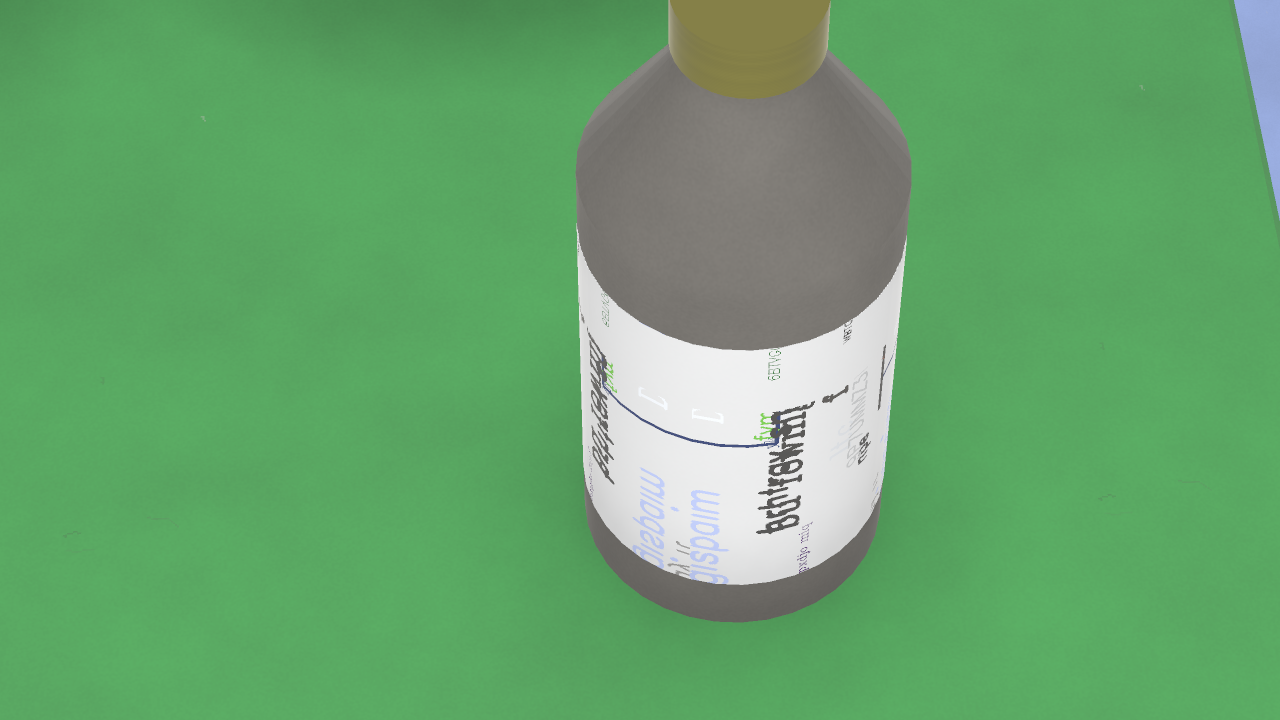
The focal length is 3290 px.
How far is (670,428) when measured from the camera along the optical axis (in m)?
0.66

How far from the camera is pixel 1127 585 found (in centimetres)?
72.1

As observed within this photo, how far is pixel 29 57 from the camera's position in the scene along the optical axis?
0.82 m

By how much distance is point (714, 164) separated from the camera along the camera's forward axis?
61.7cm

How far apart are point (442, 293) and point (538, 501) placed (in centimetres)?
6.4

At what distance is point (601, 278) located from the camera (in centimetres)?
64.5

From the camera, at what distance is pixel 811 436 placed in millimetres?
666

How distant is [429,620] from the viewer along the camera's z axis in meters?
0.72

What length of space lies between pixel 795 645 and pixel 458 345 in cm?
11.2

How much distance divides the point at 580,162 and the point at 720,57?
0.05 m

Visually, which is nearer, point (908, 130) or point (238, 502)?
point (238, 502)

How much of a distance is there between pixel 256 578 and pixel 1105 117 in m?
0.24

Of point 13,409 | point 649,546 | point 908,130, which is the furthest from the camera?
point 908,130

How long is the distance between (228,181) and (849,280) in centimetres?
21.5

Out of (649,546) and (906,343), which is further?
(906,343)

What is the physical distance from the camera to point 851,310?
0.64 m

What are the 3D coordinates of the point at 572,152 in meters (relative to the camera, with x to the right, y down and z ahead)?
(-0.016, -0.050, 0.798)

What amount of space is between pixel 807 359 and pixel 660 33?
0.647ft

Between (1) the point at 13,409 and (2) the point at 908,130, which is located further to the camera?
(2) the point at 908,130

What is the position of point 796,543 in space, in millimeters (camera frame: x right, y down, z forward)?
(33, 39, 695)

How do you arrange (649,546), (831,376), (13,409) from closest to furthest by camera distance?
(831,376), (649,546), (13,409)

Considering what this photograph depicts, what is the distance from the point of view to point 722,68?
60.2cm

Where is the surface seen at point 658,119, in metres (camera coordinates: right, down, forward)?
(0.004, -0.046, 0.622)
